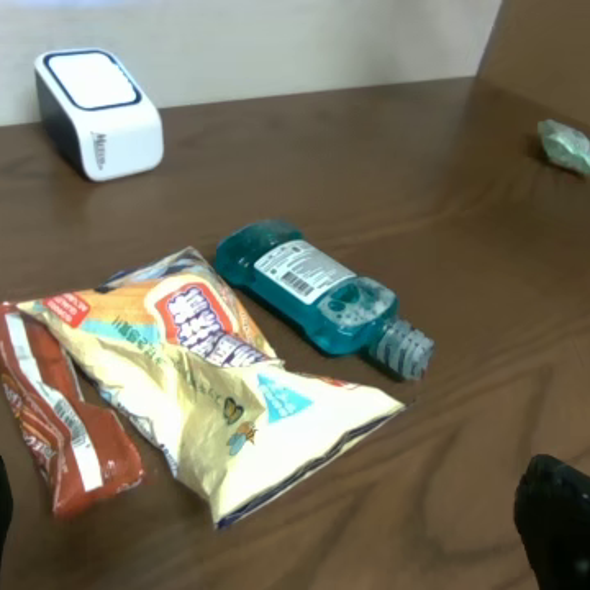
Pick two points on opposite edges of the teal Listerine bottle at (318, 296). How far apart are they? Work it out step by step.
Actual size ≈ 17.1 cm
Edges: (230, 238), (426, 366)
Size in the image = √((426 − 230)² + (366 − 238)²) = 234 px
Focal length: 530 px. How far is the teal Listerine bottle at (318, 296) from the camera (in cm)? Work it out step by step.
Depth = focal length × actual size ÷ size in the image = 530 × 17.1 ÷ 234 = 38.7 cm
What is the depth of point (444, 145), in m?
0.728
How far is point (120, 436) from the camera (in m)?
0.269
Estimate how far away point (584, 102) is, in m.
0.875
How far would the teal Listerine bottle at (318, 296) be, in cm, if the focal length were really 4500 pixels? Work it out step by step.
Depth = focal length × actual size ÷ size in the image = 4500 × 17.1 ÷ 234 = 328.8 cm
